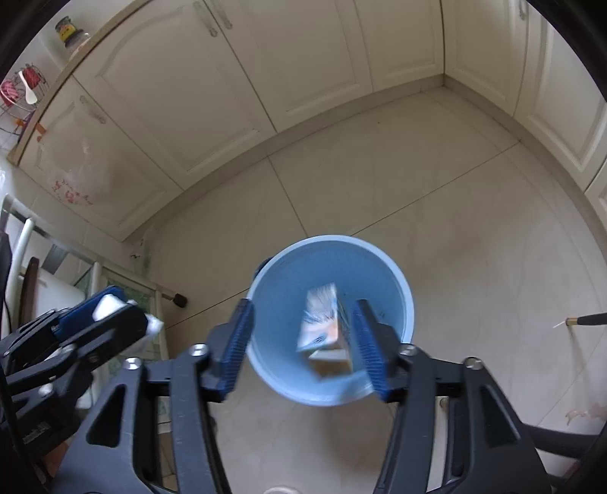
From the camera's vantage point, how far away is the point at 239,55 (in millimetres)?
517

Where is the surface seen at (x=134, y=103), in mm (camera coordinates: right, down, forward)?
(-515, -441, 489)

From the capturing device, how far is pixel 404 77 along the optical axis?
2.445 ft

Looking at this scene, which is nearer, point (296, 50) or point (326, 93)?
point (296, 50)

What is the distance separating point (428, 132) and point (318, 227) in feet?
1.901

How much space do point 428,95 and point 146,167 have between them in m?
1.255

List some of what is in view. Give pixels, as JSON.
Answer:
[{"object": "bucket", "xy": [402, 296]}, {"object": "carton", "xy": [322, 326]}]

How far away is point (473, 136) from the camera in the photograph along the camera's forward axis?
0.660 m

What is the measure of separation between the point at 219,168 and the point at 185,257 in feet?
1.217

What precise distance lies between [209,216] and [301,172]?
0.377m

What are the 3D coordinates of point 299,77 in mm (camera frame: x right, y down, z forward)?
(-4, -569, 648)

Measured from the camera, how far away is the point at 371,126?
2.638 ft

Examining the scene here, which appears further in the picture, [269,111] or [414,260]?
[269,111]

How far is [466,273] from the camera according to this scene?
0.489 metres

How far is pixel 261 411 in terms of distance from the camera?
0.480 meters

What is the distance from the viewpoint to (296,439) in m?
0.437

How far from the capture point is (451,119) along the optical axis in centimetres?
72.4

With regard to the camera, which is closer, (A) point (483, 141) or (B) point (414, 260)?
(B) point (414, 260)
